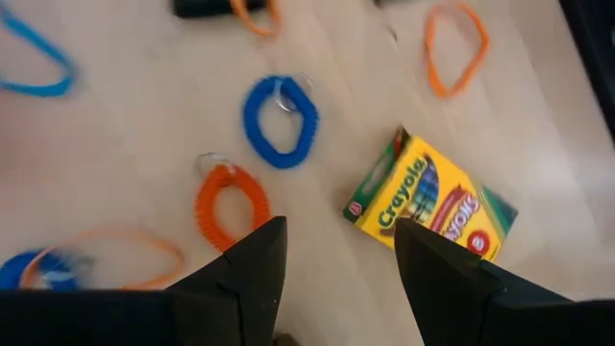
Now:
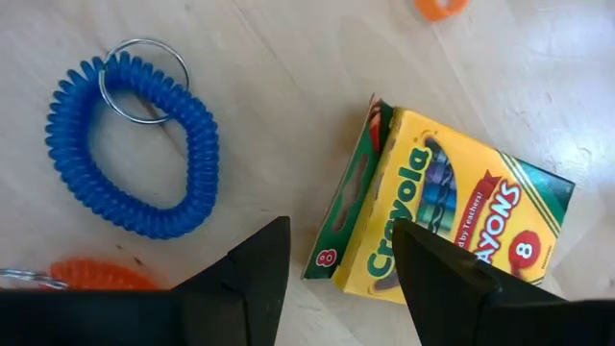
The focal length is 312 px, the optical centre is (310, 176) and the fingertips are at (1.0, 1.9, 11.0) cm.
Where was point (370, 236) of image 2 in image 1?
[383, 201]
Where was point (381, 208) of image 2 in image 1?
[392, 186]
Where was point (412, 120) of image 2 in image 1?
[419, 143]
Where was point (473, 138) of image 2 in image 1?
[452, 163]
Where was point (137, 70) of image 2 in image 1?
[291, 85]
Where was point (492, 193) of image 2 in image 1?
[460, 199]
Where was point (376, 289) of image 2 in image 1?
[380, 234]
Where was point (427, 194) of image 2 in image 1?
[420, 186]
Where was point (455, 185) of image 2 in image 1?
[438, 186]
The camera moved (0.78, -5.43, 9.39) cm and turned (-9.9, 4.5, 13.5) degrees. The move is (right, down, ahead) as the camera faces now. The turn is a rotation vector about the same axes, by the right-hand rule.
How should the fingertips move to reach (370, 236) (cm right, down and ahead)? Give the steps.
Match in image 1: (383, 201)
Lens distortion: small
Corrected for the turn = (383, 201) rotated by (9.9, -4.5, -13.5) degrees = (356, 133)
Disparity in y = 133 - 236 = -103 px
Pixels from centre = 133 - 176 = -43 px
Depth = (focal length * move down - pixels from centre * move ahead) / disparity = (312 * (-5.43) - (-43) * 9.39) / (-103) = (-1694.16 - (-403.77)) / (-103) = -1290.39 / (-103) = 12.5 cm
Right of the camera = (x - centre x) * depth / focal length = (370 - 310) * 12.5 / 312 = 2.4 cm
Down from the camera = (y - centre y) * depth / focal length = (236 - 176) * 12.5 / 312 = 2.4 cm
Offset = (right, down, depth) - fingertips = (2.4, 2.4, 12.5) - (1.0, 1.9, 11.0) = (1.4, 0.5, 1.5) cm
Between the fingers? maybe
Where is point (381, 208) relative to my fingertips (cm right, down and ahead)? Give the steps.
Match in image 1: (392, 186)
Lens distortion: small
Corrected for the turn = (392, 186) rotated by (9.9, -4.5, -13.5) degrees = (361, 116)
Disparity in y = 116 - 208 = -92 px
Pixels from centre = 116 - 176 = -60 px
Depth = (focal length * move down - pixels from centre * move ahead) / disparity = (312 * (-5.43) - (-60) * 9.39) / (-92) = (-1694.16 - (-563.4)) / (-92) = -1130.76 / (-92) = 12.3 cm
Right of the camera = (x - centre x) * depth / focal length = (381 - 310) * 12.3 / 312 = 2.8 cm
Down from the camera = (y - centre y) * depth / focal length = (208 - 176) * 12.3 / 312 = 1.3 cm
Offset = (right, down, depth) - fingertips = (2.8, 1.3, 12.3) - (1.0, 1.9, 11.0) = (1.8, -0.6, 1.3) cm
Between the fingers? maybe
